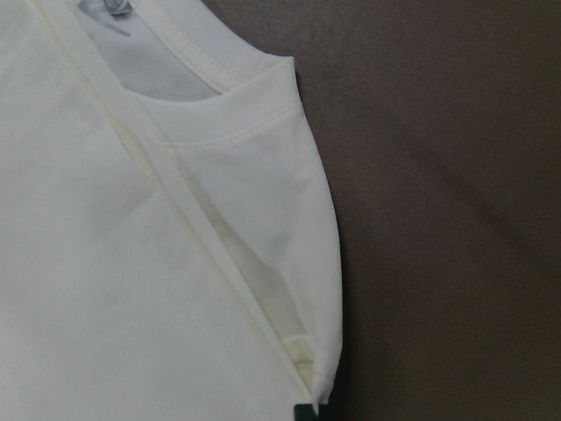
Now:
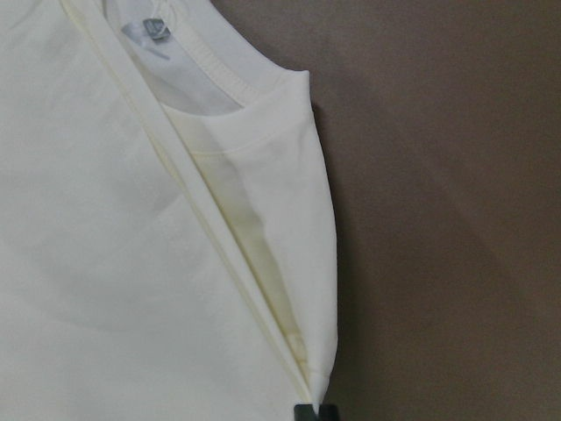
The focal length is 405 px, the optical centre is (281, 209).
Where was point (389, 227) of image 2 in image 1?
[424, 260]
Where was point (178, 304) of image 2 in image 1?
[167, 348]
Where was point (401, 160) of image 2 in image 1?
[439, 182]
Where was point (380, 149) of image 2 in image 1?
[414, 168]
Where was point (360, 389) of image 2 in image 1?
out of view
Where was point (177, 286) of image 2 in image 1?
[166, 325]
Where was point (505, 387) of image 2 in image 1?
out of view
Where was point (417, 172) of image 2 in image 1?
[457, 196]
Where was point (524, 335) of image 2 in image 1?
out of view
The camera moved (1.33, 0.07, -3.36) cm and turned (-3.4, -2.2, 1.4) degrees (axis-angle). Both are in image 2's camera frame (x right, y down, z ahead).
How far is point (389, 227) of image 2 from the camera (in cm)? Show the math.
Same point in image 1: (424, 260)
Lens distortion: small
With the camera's turn undone = (424, 260) rotated by (3.4, 2.2, -1.4) degrees = (442, 233)
Disparity in x = 442 − 389 = 53 px
Pixels from centre = 442 − 281 = 161 px
Depth = (focal length × move right − pixels from centre × move ahead) ÷ disparity = (405 × 1.33 − 161 × (-3.36)) ÷ 53 = (538.65 − (-540.96)) ÷ 53 = 1079.61 ÷ 53 = 20.4 cm
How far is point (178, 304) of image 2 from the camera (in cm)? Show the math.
Same point in image 1: (167, 348)
Lens distortion: small
With the camera's turn undone = (167, 348) rotated by (3.4, 2.2, -1.4) degrees = (189, 323)
Disparity in y = 323 − 304 = 19 px
Pixels from centre = 323 − 209 = 114 px
Depth = (focal length × move down − pixels from centre × move ahead) ÷ disparity = (405 × 0.07 − 114 × (-3.36)) ÷ 19 = (28.35 − (-383.04)) ÷ 19 = 411.39 ÷ 19 = 21.7 cm
